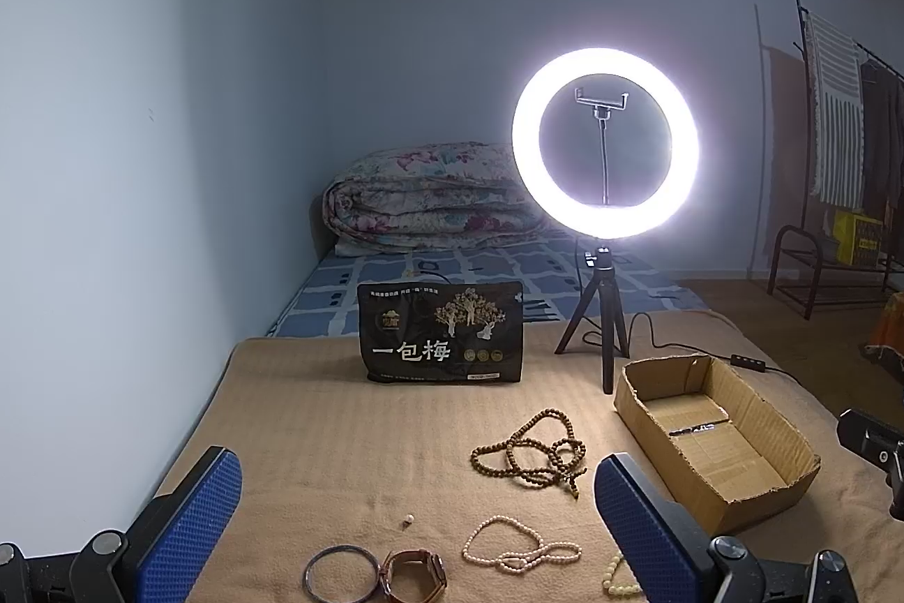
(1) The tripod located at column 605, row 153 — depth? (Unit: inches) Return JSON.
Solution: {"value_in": 19.5}
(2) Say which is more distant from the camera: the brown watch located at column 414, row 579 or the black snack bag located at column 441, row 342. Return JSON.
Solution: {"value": "black snack bag"}
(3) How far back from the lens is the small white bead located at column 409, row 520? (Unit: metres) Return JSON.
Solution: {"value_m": 0.396}
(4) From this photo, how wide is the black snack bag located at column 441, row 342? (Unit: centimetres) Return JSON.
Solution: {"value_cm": 14.5}
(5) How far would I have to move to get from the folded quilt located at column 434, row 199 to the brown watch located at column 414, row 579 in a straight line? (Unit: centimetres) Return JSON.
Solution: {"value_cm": 113.2}
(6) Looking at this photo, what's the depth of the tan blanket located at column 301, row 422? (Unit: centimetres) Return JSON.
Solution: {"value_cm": 55.9}
